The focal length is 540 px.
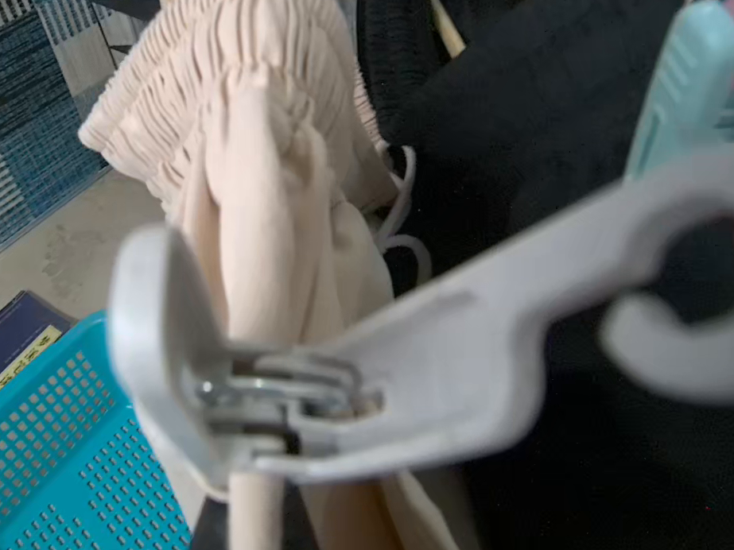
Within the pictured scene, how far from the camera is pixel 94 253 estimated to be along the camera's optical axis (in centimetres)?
70.2

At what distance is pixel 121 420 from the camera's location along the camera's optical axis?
1.790 ft

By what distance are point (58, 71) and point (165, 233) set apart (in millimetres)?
865

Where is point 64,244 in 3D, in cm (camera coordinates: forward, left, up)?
(71.5, 44.2, 3.8)

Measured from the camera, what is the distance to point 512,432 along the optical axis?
0.08 metres

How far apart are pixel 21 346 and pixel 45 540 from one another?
8.73 inches

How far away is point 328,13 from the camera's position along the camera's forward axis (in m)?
0.14

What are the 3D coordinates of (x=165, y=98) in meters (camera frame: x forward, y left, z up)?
(0.139, 0.057, 0.046)

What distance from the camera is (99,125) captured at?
153 mm

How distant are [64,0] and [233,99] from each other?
0.80 m

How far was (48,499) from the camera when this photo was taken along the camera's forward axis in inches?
19.52

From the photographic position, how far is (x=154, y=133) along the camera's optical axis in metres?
0.15

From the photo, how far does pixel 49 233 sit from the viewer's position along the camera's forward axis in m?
0.73

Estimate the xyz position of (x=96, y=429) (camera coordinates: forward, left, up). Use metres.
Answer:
(0.534, 0.281, -0.150)

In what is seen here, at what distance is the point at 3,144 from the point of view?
28.02 inches
